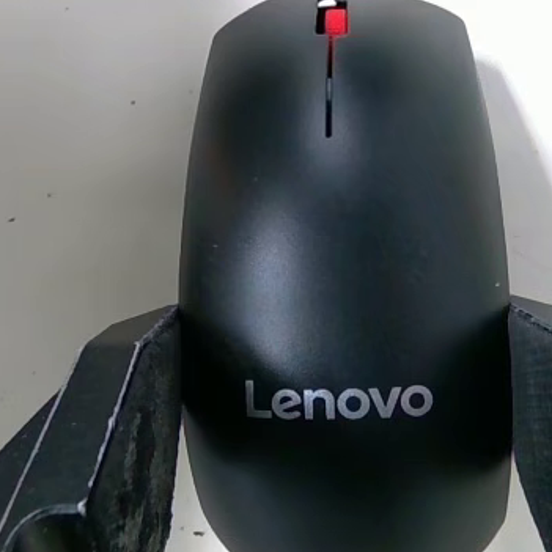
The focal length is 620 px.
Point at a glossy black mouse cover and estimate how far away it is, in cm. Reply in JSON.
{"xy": [346, 290], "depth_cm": 8.5}
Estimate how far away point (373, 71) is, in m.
0.101
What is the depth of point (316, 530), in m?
0.083
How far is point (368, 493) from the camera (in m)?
0.081
